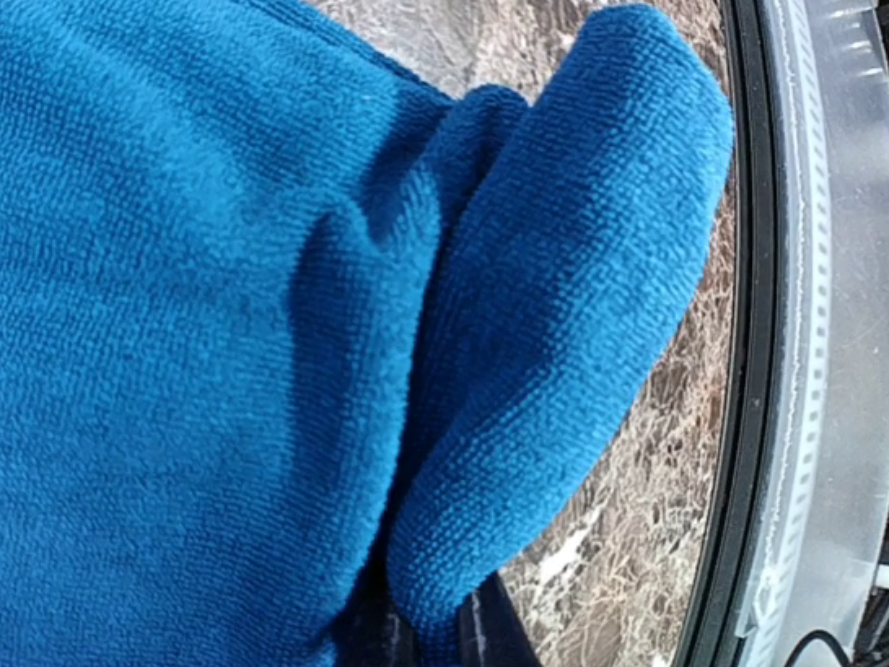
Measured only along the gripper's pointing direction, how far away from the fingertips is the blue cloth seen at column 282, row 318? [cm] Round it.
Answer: 1 cm
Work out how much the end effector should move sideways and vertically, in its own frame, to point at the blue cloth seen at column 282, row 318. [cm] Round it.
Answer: left by 2 cm, up by 5 cm
